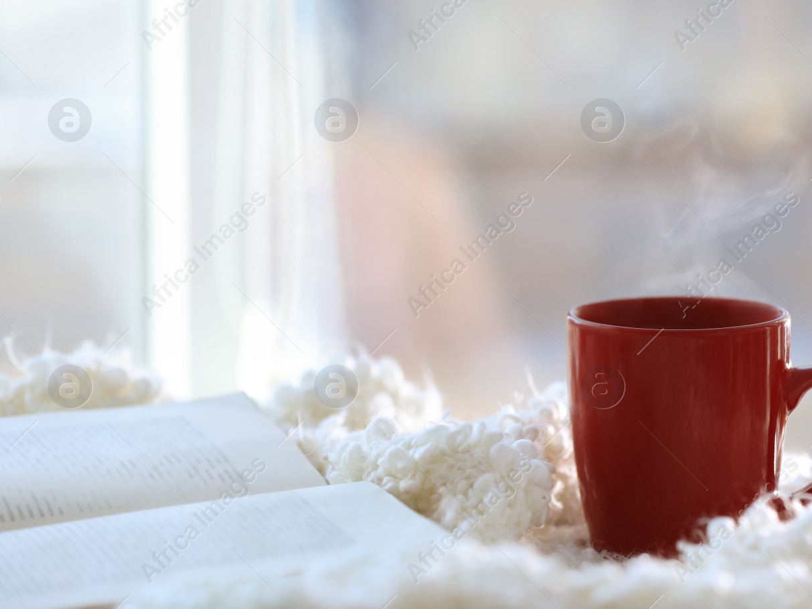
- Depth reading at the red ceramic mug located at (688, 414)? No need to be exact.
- 504 millimetres
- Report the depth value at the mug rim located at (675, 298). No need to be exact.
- 563 millimetres
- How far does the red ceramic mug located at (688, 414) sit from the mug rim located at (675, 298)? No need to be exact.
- 72 millimetres
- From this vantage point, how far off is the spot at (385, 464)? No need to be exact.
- 527 millimetres
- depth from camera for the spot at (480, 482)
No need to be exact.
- 512 millimetres
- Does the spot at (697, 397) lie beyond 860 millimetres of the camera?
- no
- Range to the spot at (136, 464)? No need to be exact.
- 556 millimetres
